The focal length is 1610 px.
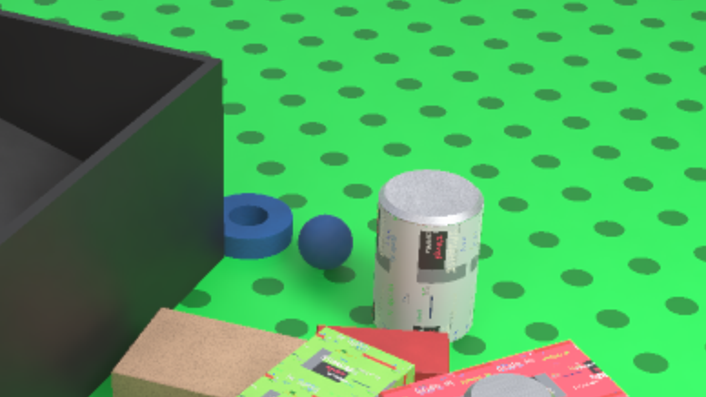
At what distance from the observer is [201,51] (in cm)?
157.9

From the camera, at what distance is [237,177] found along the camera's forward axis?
1.369 meters

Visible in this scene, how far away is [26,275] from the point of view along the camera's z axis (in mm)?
984

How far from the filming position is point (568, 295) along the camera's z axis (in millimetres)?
1231

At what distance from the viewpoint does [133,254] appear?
1113 mm

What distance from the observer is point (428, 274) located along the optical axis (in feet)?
3.703

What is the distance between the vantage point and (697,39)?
164.0 cm

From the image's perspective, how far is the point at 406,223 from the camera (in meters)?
1.113
